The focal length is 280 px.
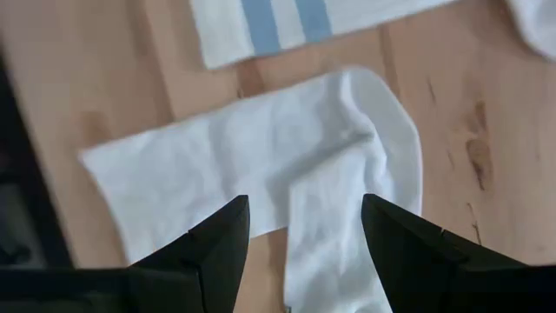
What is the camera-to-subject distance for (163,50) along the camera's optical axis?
16.5 cm

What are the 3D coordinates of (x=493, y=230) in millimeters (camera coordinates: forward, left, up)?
(163, -123, -43)

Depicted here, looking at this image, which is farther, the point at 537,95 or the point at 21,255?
the point at 21,255

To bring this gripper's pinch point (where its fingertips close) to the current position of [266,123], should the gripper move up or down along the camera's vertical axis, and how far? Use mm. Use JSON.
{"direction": "up", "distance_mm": 38}

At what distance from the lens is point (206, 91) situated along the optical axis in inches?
6.54

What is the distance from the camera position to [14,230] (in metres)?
0.188

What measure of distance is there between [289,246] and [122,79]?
0.145m

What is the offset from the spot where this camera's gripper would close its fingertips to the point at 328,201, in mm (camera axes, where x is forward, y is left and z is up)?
(60, -18, -8)

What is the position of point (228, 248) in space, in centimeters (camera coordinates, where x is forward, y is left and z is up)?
(7.6, 1.4, -2.4)

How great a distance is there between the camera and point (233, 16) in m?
0.159

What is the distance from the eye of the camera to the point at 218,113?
0.167 metres

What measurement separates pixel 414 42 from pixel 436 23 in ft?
0.047

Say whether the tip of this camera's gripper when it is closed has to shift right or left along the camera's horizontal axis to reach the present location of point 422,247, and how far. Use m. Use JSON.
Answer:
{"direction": "right", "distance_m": 0.023}

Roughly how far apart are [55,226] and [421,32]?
0.257m

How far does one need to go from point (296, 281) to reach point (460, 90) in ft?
0.485

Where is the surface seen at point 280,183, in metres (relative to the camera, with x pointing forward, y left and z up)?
(0.171, 0.001, -0.016)

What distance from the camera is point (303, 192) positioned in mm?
170

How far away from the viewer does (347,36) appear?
0.155 meters

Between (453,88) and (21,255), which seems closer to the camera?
(453,88)

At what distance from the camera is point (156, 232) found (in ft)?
0.598

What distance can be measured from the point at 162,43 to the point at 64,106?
0.249 ft

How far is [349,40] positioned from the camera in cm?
15.5

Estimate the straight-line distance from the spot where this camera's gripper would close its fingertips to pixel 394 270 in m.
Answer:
0.039

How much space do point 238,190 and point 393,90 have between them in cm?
10.7
